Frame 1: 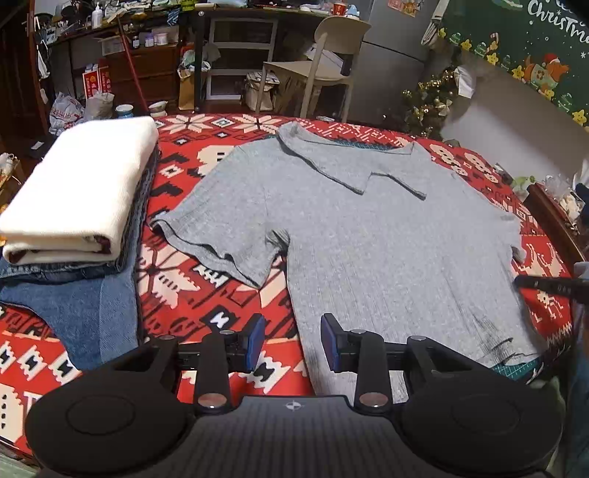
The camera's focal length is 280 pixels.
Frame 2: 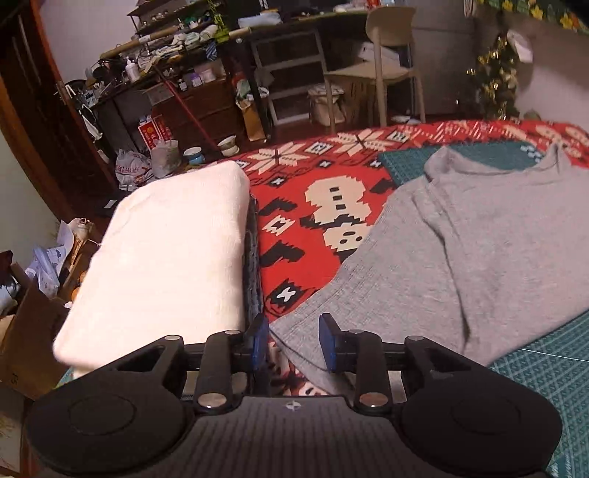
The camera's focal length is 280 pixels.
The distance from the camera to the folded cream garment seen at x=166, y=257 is 7 inches.
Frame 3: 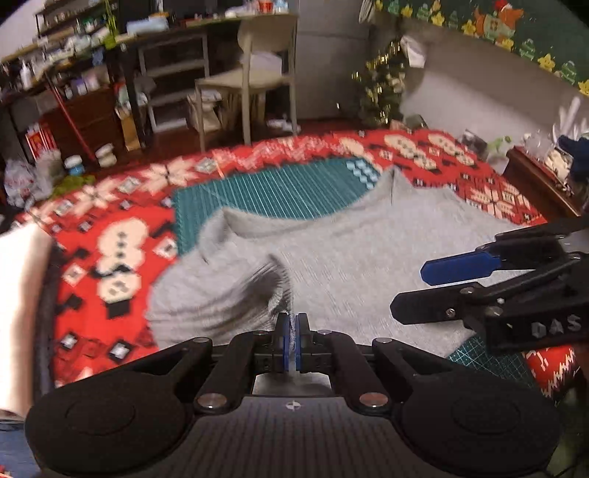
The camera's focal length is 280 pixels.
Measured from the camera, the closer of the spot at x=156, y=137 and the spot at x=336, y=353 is the spot at x=336, y=353.
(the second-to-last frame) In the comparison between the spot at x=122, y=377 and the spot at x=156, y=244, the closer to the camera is the spot at x=122, y=377.
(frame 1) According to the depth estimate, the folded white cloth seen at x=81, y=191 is 7 inches from the camera.
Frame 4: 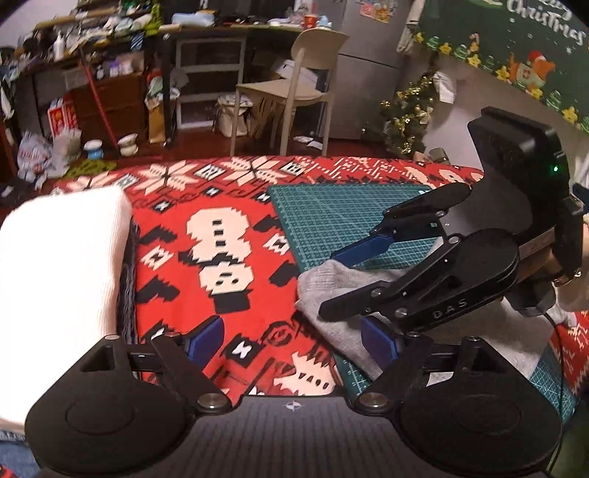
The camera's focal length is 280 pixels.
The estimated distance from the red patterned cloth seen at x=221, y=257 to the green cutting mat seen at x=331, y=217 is 6 inches.
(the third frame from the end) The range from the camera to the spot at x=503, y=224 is 8 inches.
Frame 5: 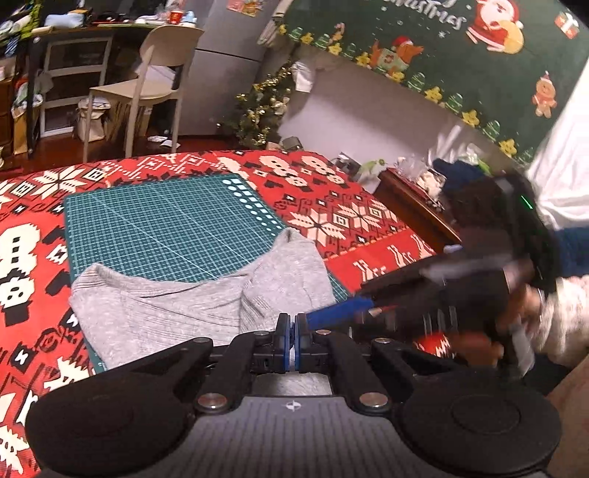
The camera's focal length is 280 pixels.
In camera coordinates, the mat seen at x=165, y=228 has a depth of 12 inches.
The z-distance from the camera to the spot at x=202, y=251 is 12 inches.
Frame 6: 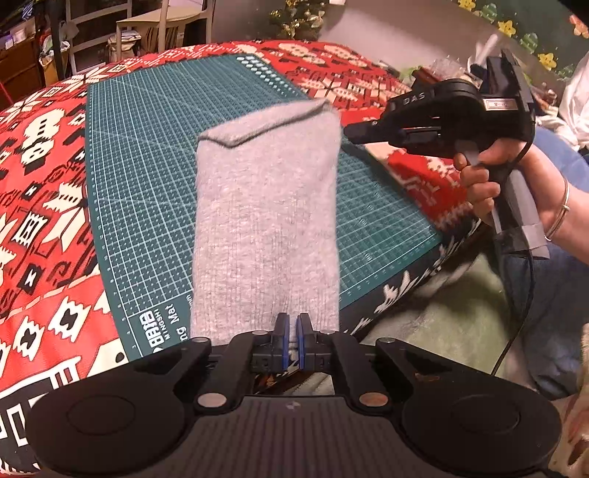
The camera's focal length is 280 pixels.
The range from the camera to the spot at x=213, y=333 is 6 inches.
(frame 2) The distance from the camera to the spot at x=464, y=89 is 49 inches.
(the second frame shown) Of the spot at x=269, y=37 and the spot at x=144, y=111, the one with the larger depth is the spot at x=144, y=111.
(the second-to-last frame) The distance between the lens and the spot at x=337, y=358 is 3 inches.
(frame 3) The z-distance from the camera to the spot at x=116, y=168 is 51 inches.
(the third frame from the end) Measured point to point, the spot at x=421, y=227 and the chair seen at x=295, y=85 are 38 inches apart.
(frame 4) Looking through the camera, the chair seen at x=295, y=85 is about 36 inches away.
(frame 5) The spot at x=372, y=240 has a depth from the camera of 19 inches.
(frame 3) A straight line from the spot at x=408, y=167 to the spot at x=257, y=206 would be 11 inches long.
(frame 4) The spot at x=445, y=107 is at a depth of 51 inches.
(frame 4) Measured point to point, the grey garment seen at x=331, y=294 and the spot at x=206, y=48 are 73 inches apart.
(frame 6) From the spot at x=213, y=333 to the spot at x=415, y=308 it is 9 inches.
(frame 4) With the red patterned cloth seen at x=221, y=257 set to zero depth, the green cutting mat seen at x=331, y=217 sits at 3 inches.
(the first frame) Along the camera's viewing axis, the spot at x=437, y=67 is 51 inches out.
